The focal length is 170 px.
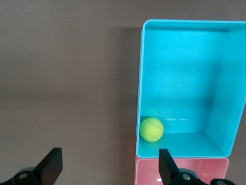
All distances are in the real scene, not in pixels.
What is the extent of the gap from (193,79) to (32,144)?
1.667 ft

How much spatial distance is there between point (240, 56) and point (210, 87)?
107mm

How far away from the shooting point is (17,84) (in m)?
0.43

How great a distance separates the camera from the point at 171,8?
0.38 m

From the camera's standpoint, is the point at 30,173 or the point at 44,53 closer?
the point at 30,173

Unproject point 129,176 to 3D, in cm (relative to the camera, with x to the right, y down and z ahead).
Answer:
(2.1, 28.3, 55.5)

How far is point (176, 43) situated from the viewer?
1.346 feet

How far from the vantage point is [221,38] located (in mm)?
408

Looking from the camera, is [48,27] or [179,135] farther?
[179,135]

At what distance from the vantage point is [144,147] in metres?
0.45

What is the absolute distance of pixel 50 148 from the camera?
50.9 centimetres

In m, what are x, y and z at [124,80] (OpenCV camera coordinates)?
(0.004, -0.032, 0.438)

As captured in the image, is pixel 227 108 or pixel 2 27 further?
pixel 227 108

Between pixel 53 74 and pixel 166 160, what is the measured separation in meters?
0.38

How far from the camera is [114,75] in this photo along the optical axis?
0.43 m

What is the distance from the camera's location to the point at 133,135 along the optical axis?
1.637 feet

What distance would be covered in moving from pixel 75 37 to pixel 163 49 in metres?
0.22
